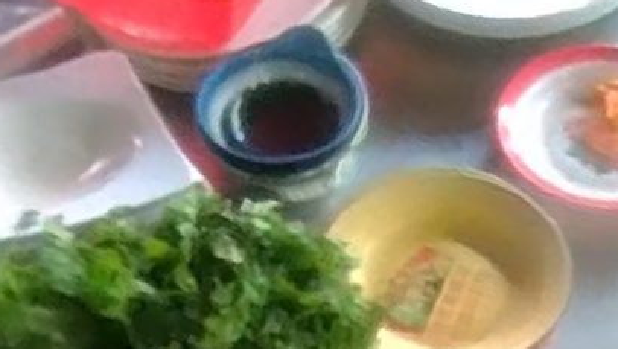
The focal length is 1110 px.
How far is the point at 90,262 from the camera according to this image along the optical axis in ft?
2.010

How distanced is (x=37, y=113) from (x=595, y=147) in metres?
0.405

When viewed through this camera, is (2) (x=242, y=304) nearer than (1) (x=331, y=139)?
Yes

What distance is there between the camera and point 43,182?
77.5 centimetres

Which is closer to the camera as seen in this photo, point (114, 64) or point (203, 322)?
point (203, 322)

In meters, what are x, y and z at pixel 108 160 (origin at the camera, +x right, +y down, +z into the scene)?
(-0.136, -0.009, 0.755)

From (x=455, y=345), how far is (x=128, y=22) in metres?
0.376

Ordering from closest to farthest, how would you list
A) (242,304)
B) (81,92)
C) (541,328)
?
(242,304)
(541,328)
(81,92)

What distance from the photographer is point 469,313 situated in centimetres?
68.6

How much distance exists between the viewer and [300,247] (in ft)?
2.049

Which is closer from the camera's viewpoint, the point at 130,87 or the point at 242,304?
the point at 242,304

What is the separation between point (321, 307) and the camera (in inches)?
23.71

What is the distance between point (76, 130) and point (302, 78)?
16.4 centimetres

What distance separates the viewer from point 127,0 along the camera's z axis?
86.6cm

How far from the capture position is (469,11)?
91.1 cm

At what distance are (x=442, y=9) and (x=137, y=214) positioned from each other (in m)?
0.362

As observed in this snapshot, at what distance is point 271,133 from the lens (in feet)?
2.606

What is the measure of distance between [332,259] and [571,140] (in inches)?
10.85

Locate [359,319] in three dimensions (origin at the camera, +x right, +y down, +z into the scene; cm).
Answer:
(2.8, 7.9, 60.4)

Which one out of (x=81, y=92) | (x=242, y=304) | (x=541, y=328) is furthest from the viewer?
(x=81, y=92)

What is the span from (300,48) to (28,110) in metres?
0.198

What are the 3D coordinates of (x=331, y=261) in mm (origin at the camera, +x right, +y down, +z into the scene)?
(12, 49, 626)

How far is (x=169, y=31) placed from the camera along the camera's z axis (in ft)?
2.822
